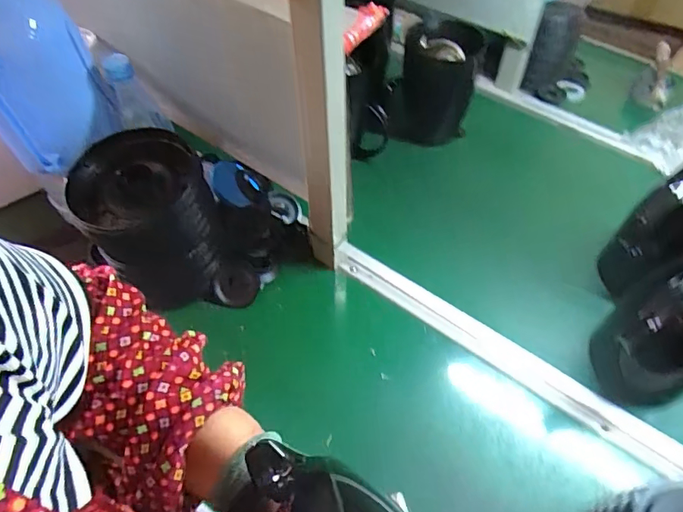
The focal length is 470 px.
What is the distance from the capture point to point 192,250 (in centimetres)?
60.6

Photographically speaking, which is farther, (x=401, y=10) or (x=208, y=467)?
(x=401, y=10)

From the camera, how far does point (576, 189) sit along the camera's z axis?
101.1cm

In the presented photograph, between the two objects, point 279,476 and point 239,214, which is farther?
point 239,214

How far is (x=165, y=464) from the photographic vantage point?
341 millimetres

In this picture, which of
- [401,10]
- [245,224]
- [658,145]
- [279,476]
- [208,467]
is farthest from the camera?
[401,10]

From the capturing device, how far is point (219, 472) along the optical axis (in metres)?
0.35

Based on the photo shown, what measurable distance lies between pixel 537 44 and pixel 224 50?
2.002ft

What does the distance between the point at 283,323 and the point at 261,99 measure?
307 millimetres

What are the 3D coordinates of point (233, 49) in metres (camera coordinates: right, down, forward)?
(-0.134, -0.259, 0.606)

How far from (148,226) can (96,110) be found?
0.667 feet

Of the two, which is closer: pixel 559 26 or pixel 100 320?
pixel 100 320

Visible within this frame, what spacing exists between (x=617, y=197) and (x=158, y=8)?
922 millimetres

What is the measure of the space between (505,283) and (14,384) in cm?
113.1

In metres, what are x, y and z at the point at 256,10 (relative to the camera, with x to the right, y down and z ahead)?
(-0.086, -0.253, 0.495)

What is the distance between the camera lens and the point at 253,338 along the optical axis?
24.85 inches

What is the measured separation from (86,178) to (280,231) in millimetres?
255

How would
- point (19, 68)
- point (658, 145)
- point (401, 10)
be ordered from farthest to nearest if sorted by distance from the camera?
point (401, 10)
point (658, 145)
point (19, 68)

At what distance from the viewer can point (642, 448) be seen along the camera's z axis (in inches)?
20.31

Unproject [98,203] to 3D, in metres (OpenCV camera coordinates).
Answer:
(-0.262, -0.057, 0.540)

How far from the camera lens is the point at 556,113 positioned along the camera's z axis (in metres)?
0.91

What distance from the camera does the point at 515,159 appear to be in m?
1.02

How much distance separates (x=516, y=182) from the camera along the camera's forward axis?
1.05 m
